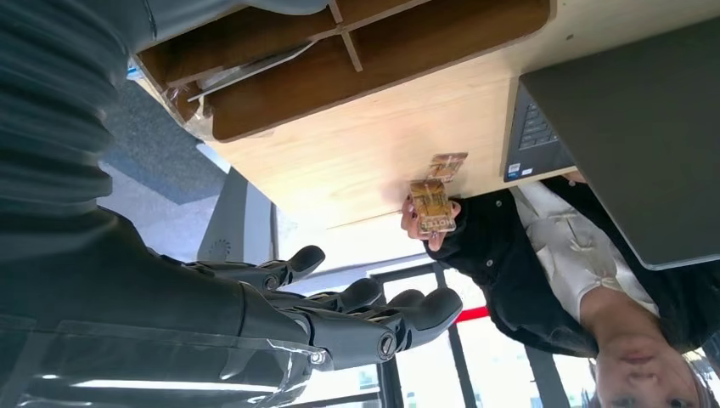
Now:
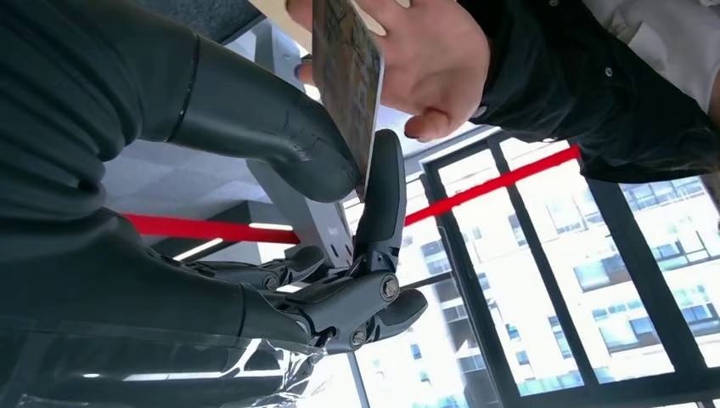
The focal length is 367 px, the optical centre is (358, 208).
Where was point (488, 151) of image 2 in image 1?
[433, 275]
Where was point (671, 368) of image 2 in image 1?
out of view
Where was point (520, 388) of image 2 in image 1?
out of view
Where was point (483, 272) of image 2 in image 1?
[411, 398]
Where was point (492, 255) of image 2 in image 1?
[423, 381]
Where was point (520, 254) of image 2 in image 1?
[450, 385]
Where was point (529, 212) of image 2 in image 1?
[462, 342]
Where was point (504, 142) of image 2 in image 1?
[446, 271]
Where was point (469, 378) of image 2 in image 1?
out of view
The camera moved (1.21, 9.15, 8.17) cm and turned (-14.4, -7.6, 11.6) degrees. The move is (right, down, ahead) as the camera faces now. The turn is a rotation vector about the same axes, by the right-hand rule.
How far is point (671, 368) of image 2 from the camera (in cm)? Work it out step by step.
Same point in image 1: out of view, so can't triangulate
Depth ≈ 261.3 cm
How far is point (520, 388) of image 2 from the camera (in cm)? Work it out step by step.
Same point in image 1: out of view, so can't triangulate
Depth ≈ 300.5 cm
